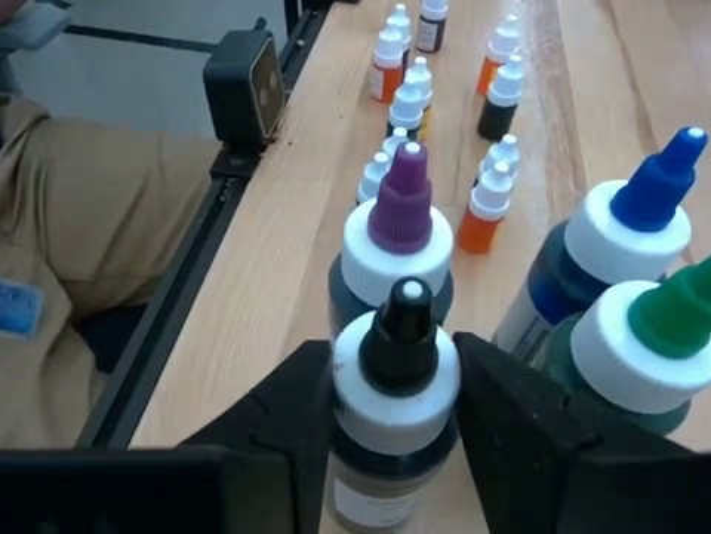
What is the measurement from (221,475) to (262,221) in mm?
216

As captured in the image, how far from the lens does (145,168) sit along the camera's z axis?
610mm

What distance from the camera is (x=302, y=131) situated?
292 millimetres

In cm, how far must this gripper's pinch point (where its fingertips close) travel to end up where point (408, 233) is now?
2.7

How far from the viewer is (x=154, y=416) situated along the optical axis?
184 millimetres

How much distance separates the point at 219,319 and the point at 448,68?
24.2 centimetres

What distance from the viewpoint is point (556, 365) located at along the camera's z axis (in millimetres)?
118

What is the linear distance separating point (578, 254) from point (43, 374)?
1.597ft

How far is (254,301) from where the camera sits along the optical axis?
0.22m

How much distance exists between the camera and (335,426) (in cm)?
9.7

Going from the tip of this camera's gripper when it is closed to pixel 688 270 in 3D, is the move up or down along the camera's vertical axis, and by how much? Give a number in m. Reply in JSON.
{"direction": "up", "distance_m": 0.019}

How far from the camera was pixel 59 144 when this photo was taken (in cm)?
60.7

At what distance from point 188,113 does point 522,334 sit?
5.511ft

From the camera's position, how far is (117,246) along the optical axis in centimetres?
58.6

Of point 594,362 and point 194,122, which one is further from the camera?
point 194,122

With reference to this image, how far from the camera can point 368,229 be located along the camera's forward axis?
118 millimetres

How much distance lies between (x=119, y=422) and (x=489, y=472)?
6.07 inches

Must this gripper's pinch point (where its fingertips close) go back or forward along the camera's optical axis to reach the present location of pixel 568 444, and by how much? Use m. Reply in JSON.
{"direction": "back", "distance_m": 0.050}

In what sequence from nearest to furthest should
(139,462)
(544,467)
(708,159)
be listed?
(139,462), (544,467), (708,159)

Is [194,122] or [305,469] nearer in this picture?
[305,469]

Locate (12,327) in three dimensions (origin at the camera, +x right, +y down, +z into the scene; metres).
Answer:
(-0.342, 0.060, 0.469)

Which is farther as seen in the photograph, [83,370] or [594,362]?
[83,370]

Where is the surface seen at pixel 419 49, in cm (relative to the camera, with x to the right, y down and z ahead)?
(4.7, -15.9, 35.4)

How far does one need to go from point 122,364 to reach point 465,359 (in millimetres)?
160

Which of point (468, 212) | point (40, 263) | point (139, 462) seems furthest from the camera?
point (40, 263)

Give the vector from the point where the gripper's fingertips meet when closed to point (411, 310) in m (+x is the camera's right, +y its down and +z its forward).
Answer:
(0.001, -0.012, -0.028)

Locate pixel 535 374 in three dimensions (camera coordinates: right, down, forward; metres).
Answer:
(0.030, 0.018, 0.081)
